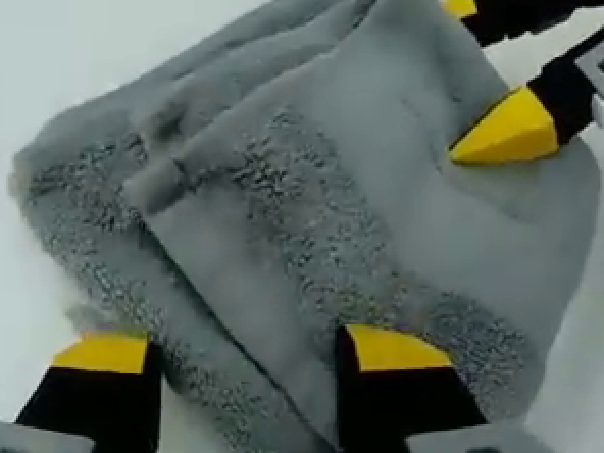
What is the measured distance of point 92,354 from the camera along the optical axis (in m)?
0.090

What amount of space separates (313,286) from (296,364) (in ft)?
0.077

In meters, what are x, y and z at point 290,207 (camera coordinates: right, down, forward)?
(-0.003, -0.006, 0.130)

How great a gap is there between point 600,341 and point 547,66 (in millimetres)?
141

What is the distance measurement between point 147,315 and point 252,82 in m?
0.084

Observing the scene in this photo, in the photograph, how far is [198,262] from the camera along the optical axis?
0.389 feet

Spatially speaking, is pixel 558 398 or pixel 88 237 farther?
pixel 558 398

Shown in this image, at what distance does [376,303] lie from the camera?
13.0cm

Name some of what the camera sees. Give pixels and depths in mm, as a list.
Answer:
- grey towel [303, 188]: 131 mm

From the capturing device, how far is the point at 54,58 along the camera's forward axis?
0.535 feet

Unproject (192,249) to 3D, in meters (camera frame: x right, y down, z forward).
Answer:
(-0.030, 0.007, 0.119)

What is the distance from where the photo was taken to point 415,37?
0.172m

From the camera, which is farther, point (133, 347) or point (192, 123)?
point (192, 123)

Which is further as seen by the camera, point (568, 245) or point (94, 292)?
point (568, 245)

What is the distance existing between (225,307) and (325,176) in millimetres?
50

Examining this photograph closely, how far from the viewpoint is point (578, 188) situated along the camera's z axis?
16.4 cm

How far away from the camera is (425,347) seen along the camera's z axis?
0.336 feet

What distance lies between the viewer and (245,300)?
0.389 feet
